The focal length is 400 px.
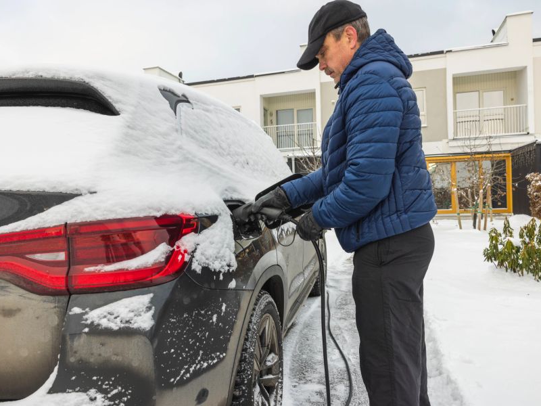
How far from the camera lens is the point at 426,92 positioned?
58.5 feet

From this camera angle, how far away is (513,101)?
1812 cm

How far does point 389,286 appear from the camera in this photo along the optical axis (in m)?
1.68

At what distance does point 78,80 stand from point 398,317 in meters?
1.57

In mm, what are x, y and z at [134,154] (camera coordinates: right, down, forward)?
(-485, -172, 1420)

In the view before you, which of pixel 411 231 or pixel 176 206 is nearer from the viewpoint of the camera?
pixel 176 206

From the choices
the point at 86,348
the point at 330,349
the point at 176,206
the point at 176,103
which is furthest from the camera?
the point at 330,349

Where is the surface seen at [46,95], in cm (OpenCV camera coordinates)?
(-87, -41, 154)

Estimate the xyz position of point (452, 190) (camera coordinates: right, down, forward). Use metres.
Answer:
(6.91, -0.48, 15.37)

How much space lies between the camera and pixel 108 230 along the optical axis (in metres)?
1.19

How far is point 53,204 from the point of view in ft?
3.85

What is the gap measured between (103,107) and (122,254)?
646mm

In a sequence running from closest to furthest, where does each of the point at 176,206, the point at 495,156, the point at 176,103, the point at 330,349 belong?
the point at 176,206
the point at 176,103
the point at 330,349
the point at 495,156

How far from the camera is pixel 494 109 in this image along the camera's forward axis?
17996 millimetres

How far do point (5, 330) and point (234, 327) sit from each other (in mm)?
751

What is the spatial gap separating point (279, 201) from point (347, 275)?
4628 millimetres

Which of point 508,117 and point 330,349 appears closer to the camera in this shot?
point 330,349

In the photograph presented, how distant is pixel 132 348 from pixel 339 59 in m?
1.46

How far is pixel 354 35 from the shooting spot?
178 centimetres

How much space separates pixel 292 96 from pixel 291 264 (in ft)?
63.2

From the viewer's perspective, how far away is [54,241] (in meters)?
1.17

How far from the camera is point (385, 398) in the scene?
1680mm
